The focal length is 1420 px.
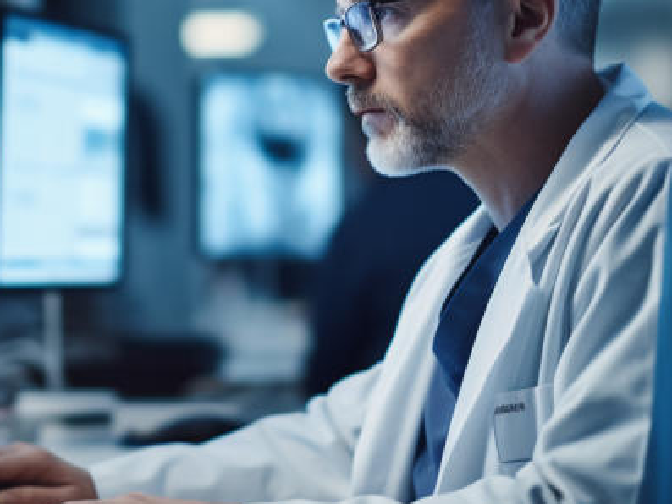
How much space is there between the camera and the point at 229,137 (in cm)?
411

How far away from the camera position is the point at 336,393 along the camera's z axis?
1.69m

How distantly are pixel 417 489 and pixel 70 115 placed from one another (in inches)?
37.9

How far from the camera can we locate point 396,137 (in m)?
1.52

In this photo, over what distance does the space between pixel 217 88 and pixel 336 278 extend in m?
1.54

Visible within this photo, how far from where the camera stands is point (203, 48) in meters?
6.06

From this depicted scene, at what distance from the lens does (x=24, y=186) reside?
2078 mm

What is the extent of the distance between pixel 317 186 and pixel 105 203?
2.00 metres

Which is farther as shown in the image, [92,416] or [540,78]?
[92,416]

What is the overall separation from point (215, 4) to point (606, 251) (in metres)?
5.03

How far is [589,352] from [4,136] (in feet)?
3.68

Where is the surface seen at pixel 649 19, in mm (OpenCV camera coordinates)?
(1316, -985, 6144)

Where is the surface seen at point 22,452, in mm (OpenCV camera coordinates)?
(-302, 194, 1357)

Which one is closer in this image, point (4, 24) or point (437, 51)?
point (437, 51)

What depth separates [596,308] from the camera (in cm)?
115

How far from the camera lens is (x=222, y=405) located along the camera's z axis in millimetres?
2390

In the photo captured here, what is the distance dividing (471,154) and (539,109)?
0.08 m

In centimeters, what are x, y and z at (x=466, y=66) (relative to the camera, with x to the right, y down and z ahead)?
(13, -19, 148)

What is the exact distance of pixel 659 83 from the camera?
6.15 metres

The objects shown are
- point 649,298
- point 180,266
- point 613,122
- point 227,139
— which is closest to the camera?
point 649,298

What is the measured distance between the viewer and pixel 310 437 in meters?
1.60

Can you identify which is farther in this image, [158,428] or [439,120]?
[158,428]

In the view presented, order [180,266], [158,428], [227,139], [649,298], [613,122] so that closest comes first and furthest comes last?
1. [649,298]
2. [613,122]
3. [158,428]
4. [227,139]
5. [180,266]
